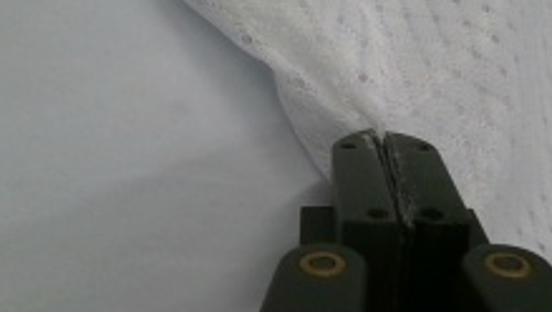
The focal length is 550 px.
Query: How distant is the point at <74, 31> from the point at <432, 11> in millimetres? Digits only.
Result: 89
Query: Camera-to-point at <412, 76> range in millimetres? Digits only.
Result: 131
Query: Please identify which of the point at <432, 11> and the point at <74, 31> is nearest the camera.
Result: point at <74, 31>
Query: Check whether the distance from the camera to the point at <97, 293> exceeds 200 mm.
Result: No
Query: Using depth, how far is the point at <97, 293> from the point at <286, 132> in millimetres? Digits only.
Result: 47
Query: Which is closest to the camera between the point at <286, 132> and the point at <540, 51>?
Result: point at <286, 132>
Query: So how far away from us is the point at <11, 31> in this picture in millimetres? Digits only.
Result: 111
Query: If you measured straight from the point at <11, 31> to the point at <540, 51> with a ruler, what would you get in millimetres? Digits only.
Result: 137
